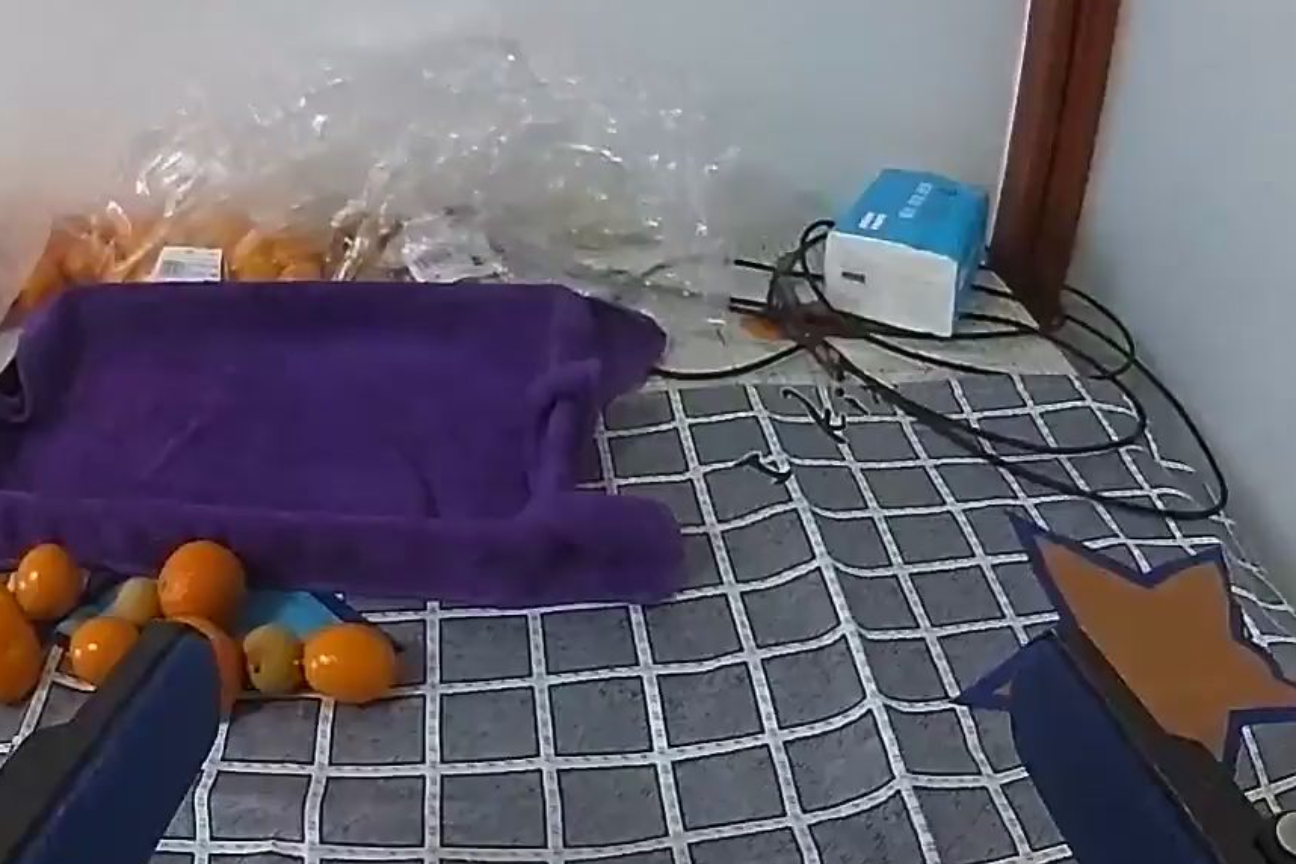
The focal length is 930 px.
Does the blue-white box at (904, 253) span less than 70 mm in width?
A) Yes
B) No
-> B
Measured against the purple towel at (367, 435), does the blue-white box at (904, 253) sit left or right in the frame?
A) left
B) right
-> B
in the photo, does the purple towel at (367, 435) have to go down or up to get to the blue-white box at (904, 253)?
A) down
B) up
-> B
